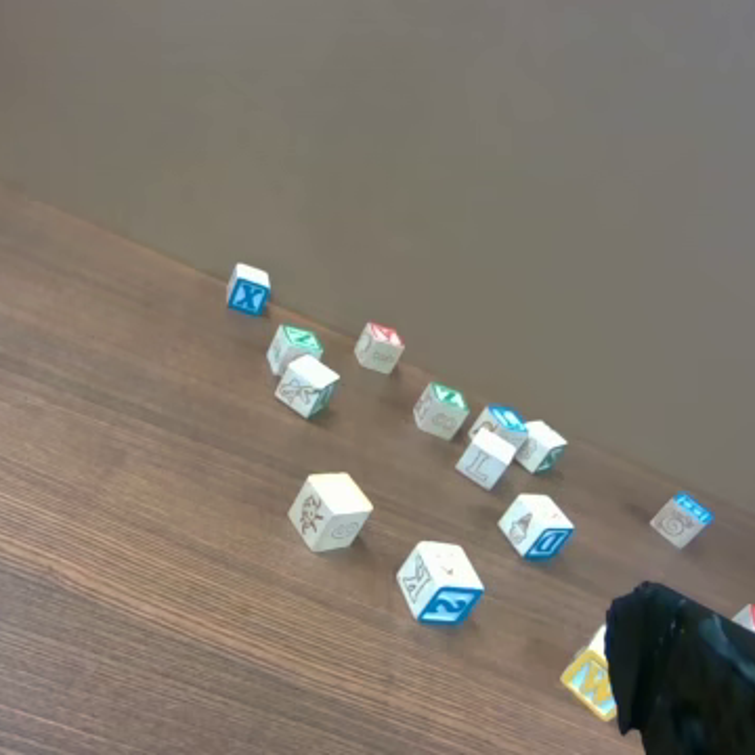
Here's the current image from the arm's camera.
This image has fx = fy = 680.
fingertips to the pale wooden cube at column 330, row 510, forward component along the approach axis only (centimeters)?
22.3 centimeters.
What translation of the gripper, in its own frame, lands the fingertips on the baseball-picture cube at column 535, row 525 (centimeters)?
Right: 15.5 centimeters / down: 20.6 centimeters / forward: 28.3 centimeters.
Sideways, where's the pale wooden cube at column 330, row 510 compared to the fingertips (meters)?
Right: 0.018 meters.
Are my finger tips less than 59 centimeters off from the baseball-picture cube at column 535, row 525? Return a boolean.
True
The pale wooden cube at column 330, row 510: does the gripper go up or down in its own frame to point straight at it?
Down.
